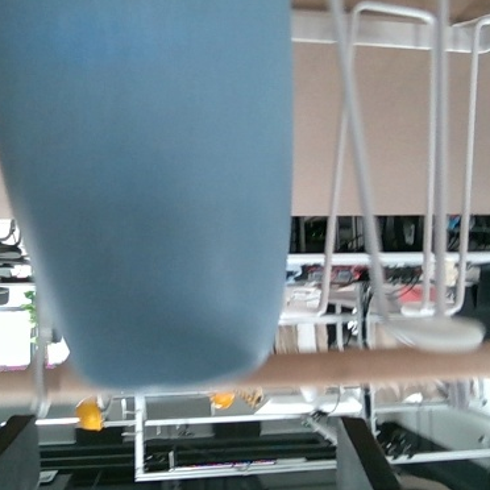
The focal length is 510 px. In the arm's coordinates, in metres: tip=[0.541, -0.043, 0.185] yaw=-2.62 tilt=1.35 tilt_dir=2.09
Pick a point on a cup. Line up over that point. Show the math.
Cup: at (138, 157)
Where the gripper would land: above the picture
Error right in the picture ≈ -0.006 m
Error up in the picture ≈ 0.060 m, ignoring height (the point only appears below the landing spot because of the viewpoint)
Picture right, in the arm's axes = (cos(yaw), sin(yaw)) = (cos(-2.62), sin(-2.62)) = (-0.867, -0.498)
Picture up, in the arm's axes = (-sin(yaw), cos(yaw)) = (0.498, -0.867)
Move = error right × picture right + error up × picture up = -0.006 × (-0.867, -0.498) + 0.060 × (0.498, -0.867) = (0.035, -0.049) m
New position = tip + move = (0.541, -0.043) + (0.035, -0.049) = (0.576, -0.092) m
Distance to move = √(0.035² + (-0.049)²) = 0.060 m
Lined up to begin with (within 0.02 m)? 0.060 ≥ 0.02, so no
